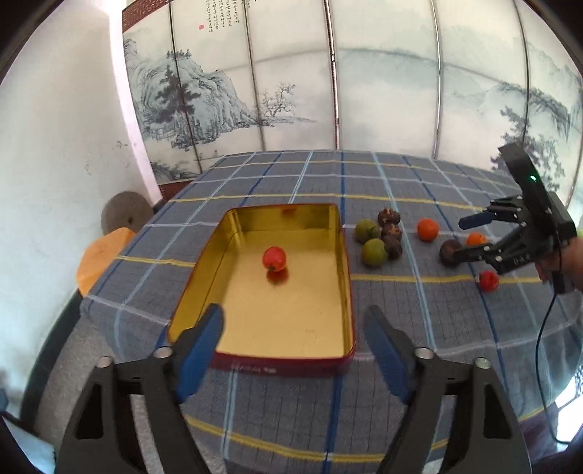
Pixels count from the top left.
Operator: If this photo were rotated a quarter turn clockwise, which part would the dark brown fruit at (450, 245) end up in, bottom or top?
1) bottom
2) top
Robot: 1)
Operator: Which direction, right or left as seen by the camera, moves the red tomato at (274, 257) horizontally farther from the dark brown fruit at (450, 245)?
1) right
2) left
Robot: 2)
